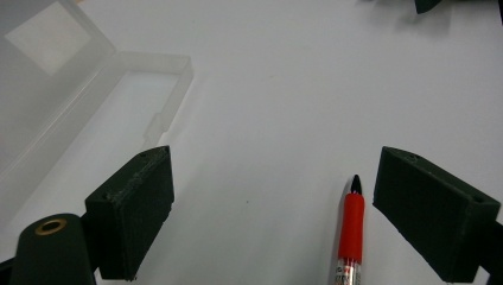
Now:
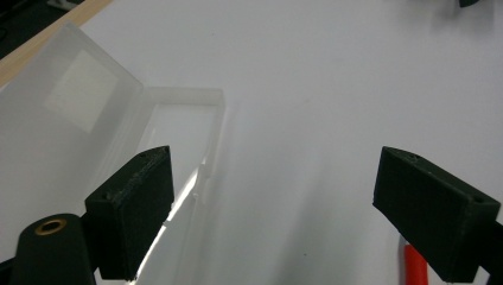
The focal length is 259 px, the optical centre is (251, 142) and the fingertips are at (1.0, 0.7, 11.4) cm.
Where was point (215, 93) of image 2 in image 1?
[182, 60]
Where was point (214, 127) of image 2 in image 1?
[176, 88]
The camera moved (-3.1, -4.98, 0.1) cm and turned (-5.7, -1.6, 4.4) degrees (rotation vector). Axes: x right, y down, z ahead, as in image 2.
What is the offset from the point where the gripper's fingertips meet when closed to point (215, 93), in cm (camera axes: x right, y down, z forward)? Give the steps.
In image 1: (182, 60)
Lens distortion: small
With the camera's turn undone = (182, 60) rotated by (5.7, 1.6, -4.4) degrees = (180, 37)
Disparity in y = 37 − 93 = -56 px
Pixels from centre = 37 − 142 = -105 px
Depth = (focal length × move down − pixels from centre × move ahead) / disparity = (259 × (-4.98) − (-105) × 0.1) / (-56) = (-1289.82 − (-10.5)) / (-56) = -1279.32 / (-56) = 22.8 cm
Right of the camera = (x − centre x) × depth / focal length = (215 − 251) × 22.8 / 259 = -3.2 cm
Down from the camera = (y − centre y) × depth / focal length = (93 − 142) × 22.8 / 259 = -4.3 cm
Offset = (right, down, depth) − fingertips = (-3.2, -4.3, 22.8) − (1.0, 0.7, 11.4) = (-4.2, -5.0, 11.4) cm
Would the fingertips close on that exact spot? no
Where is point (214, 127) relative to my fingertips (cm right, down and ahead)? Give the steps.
In image 1: (176, 88)
Lens distortion: small
With the camera's turn undone = (176, 88) rotated by (5.7, 1.6, -4.4) degrees = (177, 67)
Disparity in y = 67 − 127 = -60 px
Pixels from centre = 67 − 142 = -75 px
Depth = (focal length × move down − pixels from centre × move ahead) / disparity = (259 × (-4.98) − (-75) × 0.1) / (-60) = (-1289.82 − (-7.5)) / (-60) = -1282.32 / (-60) = 21.4 cm
Right of the camera = (x − centre x) × depth / focal length = (214 − 251) × 21.4 / 259 = -3.1 cm
Down from the camera = (y − centre y) × depth / focal length = (127 − 142) × 21.4 / 259 = -1.2 cm
Offset = (right, down, depth) − fingertips = (-3.1, -1.2, 21.4) − (1.0, 0.7, 11.4) = (-4.1, -1.9, 10.0) cm
Would the fingertips close on that exact spot? no
